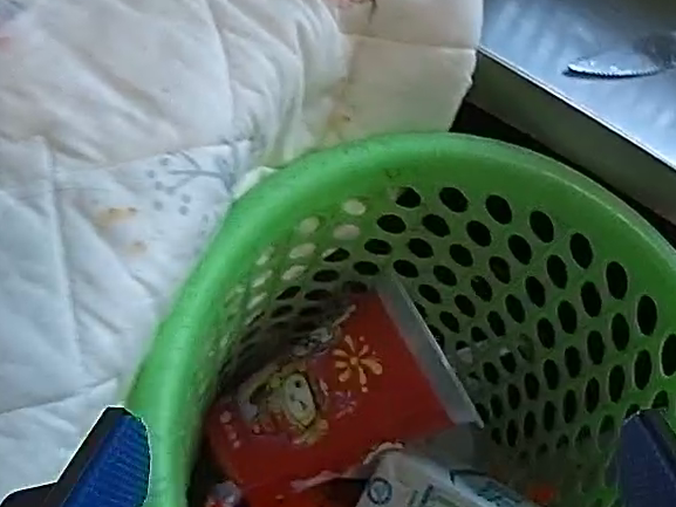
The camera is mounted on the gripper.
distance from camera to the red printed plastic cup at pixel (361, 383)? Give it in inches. approx. 12.4 inches
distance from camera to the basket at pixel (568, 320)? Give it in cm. approx. 37.6 centimeters
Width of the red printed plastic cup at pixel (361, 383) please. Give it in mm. approx. 64 millimeters
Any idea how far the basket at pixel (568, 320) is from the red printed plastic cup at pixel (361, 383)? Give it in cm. approx. 12.6 centimeters
